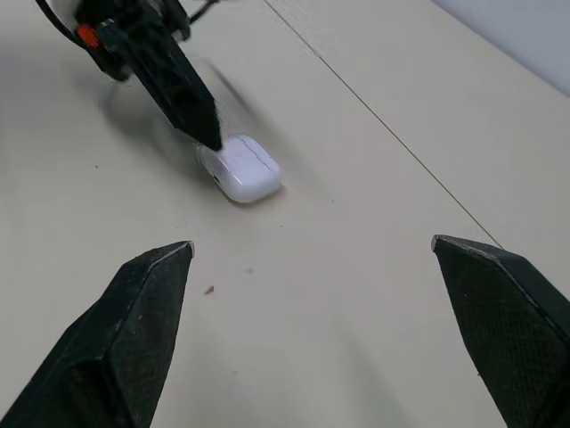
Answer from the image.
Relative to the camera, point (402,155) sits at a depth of 323 millimeters.
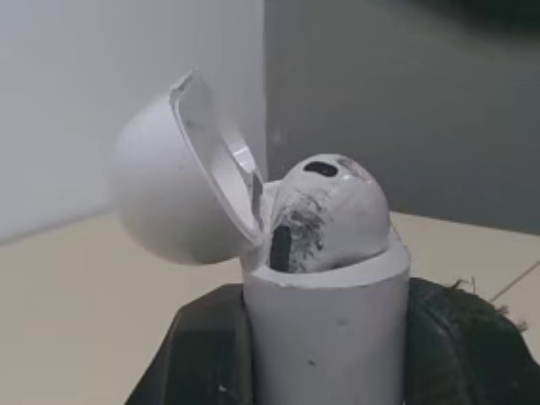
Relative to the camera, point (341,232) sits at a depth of 83 millimeters.
